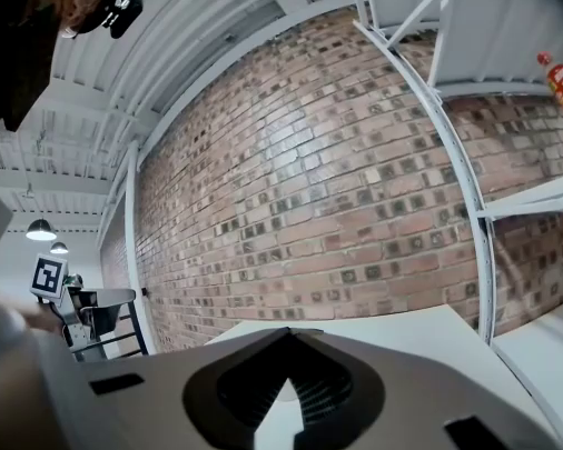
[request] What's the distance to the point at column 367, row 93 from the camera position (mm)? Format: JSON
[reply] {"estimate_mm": 512}
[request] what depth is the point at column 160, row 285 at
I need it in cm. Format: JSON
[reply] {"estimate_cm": 118}
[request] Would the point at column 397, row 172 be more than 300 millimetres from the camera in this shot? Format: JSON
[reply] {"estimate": true}
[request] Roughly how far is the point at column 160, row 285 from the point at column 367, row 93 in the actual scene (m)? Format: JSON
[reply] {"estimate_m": 1.77}
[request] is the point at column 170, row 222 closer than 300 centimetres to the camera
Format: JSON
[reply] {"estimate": true}
